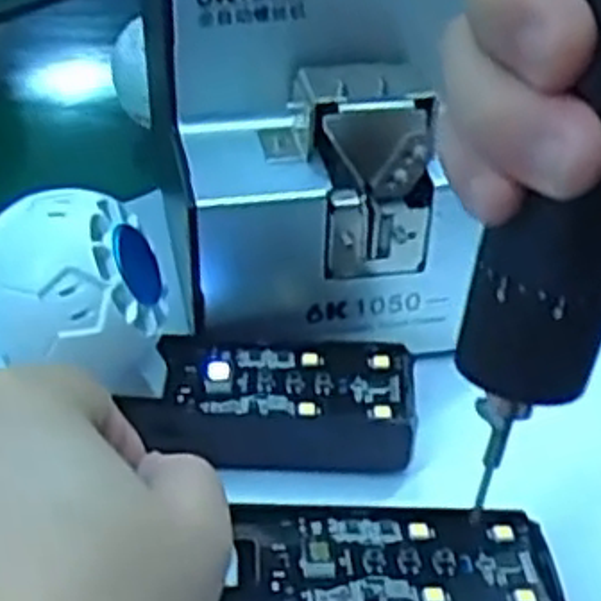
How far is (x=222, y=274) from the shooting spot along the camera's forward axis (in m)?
0.376

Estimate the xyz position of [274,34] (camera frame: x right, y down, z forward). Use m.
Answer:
(-0.009, -0.093, 0.381)

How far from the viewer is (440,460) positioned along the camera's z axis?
0.370 metres

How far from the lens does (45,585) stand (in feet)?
0.716

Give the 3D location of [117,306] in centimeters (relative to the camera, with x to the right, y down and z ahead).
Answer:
(-5.7, 0.2, 32.4)

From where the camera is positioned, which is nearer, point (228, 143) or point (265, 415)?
point (265, 415)

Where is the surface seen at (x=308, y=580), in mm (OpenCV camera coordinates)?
(2, 78, 287)

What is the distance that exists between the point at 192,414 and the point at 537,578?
12.6 centimetres

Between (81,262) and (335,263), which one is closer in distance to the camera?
(81,262)

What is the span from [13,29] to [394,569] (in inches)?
25.50

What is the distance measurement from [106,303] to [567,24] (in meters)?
0.166

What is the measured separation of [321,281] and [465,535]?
114 mm

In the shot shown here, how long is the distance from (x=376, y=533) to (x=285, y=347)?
9.2 cm

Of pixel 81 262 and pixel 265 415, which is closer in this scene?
pixel 81 262

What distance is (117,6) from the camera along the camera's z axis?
0.842m

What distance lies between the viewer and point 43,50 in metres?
0.856

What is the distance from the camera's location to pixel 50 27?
2.722 ft

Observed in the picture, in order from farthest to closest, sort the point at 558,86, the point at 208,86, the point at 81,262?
1. the point at 208,86
2. the point at 81,262
3. the point at 558,86

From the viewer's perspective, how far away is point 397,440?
1.147 feet

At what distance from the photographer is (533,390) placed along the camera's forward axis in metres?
0.248

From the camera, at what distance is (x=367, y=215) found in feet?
1.204

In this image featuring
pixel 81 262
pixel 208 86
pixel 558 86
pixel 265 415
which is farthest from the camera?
pixel 208 86

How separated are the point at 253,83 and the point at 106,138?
0.651 m
